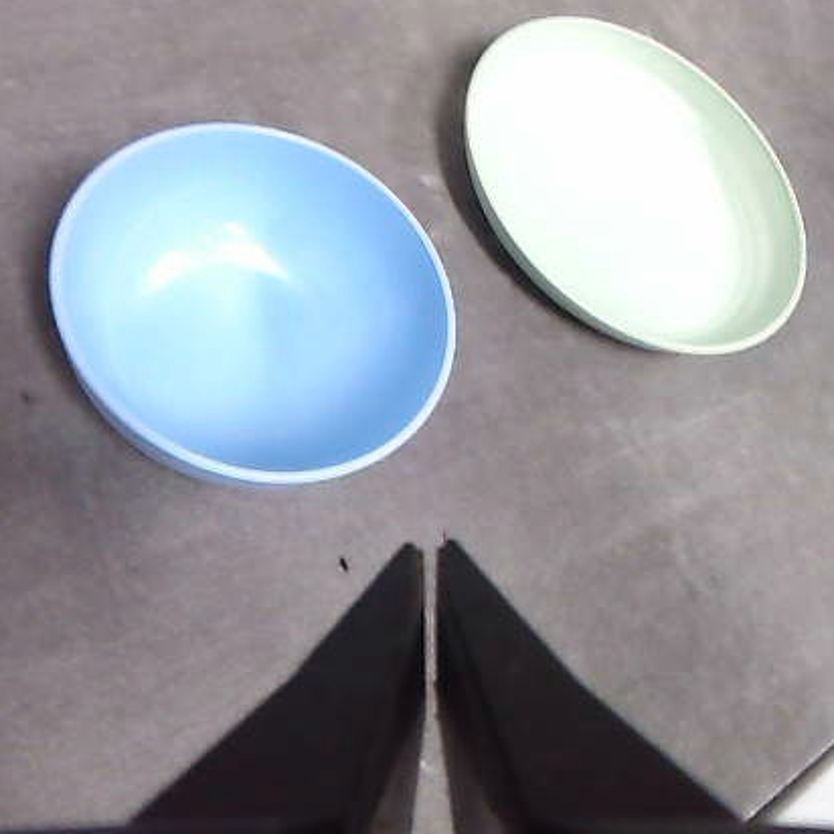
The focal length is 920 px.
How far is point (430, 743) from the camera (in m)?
0.320
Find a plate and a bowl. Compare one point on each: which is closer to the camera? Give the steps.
Plate: at (632, 181), depth ~ 49.3 cm
Bowl: at (252, 298), depth ~ 35.9 cm
Comparison: 35.9 < 49.3
Closer: bowl
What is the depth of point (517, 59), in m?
0.474
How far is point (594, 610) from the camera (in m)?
0.370
